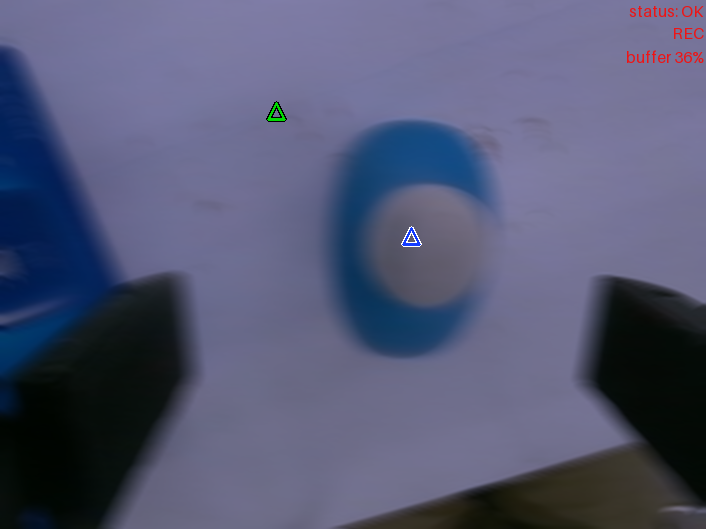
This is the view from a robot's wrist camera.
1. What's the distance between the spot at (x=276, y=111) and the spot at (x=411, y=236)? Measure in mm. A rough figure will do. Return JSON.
{"estimate_mm": 206}
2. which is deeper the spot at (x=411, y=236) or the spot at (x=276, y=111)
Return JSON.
{"estimate": "spot at (x=276, y=111)"}
